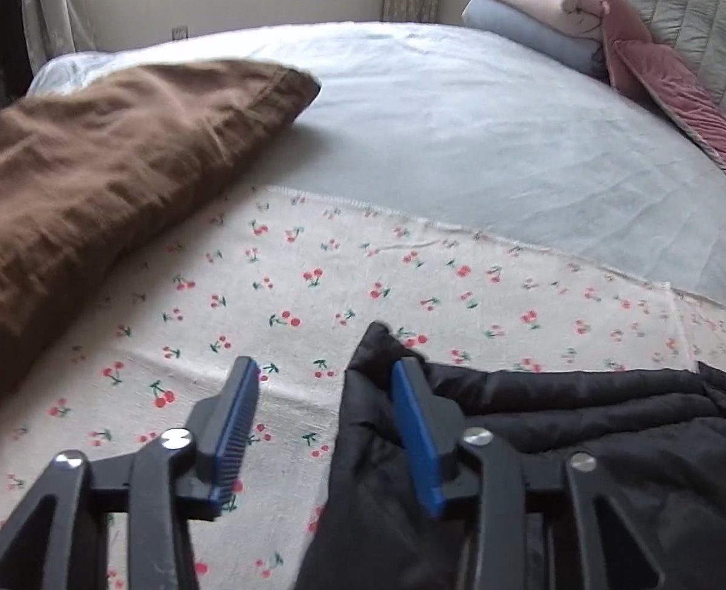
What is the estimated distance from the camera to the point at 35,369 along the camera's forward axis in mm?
151

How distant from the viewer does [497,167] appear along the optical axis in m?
0.36

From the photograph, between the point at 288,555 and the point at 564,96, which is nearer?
the point at 288,555

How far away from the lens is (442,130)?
410mm

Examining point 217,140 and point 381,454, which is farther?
point 217,140

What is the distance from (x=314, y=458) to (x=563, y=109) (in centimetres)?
72.4

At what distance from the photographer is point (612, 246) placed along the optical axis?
12.01 inches

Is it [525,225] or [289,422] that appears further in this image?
[525,225]

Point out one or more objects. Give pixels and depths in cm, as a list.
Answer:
- brown blanket (68,185): 20.0 cm
- black puffer jacket (610,439): 17.9 cm
- cherry-print cloth (340,288): 23.0 cm
- bed (459,125): 42.7 cm

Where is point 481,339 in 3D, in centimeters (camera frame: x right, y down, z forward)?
(7.3, 2.7, 21.7)

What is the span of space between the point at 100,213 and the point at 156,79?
0.27 m

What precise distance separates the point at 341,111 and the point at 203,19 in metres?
1.43

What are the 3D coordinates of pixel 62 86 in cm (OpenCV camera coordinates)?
(-58.7, -41.6, 45.8)

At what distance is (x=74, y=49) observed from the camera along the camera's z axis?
0.88 metres

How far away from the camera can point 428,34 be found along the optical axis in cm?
86.8

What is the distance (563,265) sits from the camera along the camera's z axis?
27.5 cm

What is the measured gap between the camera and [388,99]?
0.46 m

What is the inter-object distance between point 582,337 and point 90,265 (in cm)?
33.0
